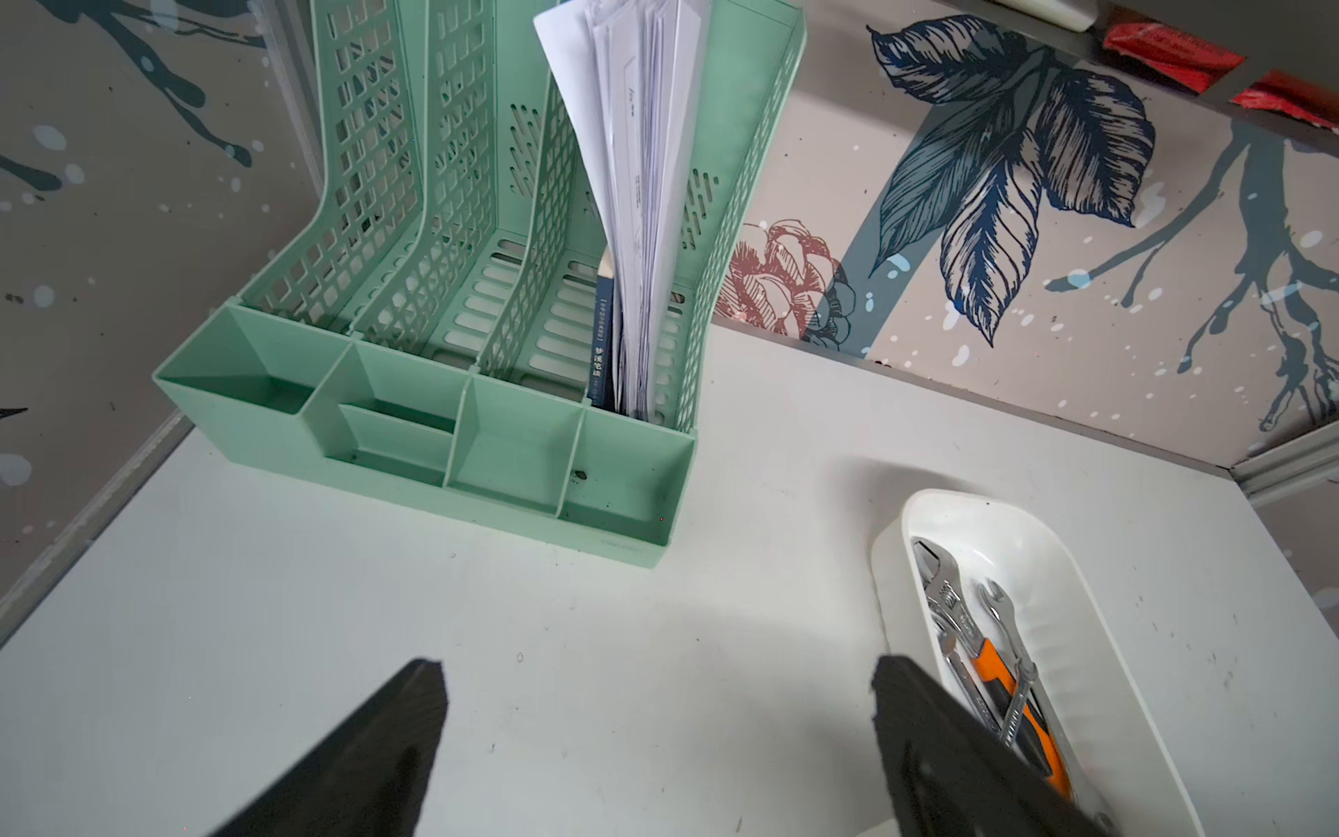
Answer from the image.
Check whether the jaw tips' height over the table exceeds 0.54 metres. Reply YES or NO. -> NO
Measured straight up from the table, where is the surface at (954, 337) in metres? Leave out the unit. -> 0.038
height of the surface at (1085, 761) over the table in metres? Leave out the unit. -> 0.017
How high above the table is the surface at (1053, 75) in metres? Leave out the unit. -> 0.284
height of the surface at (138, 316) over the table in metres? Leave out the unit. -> 0.034
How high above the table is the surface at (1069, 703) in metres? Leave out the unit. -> 0.021
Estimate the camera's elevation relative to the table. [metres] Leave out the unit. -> 0.361
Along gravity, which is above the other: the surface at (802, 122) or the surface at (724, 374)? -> surface at (802, 122)
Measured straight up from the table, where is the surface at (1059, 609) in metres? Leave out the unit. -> 0.041
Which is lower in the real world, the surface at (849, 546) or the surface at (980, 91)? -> surface at (849, 546)
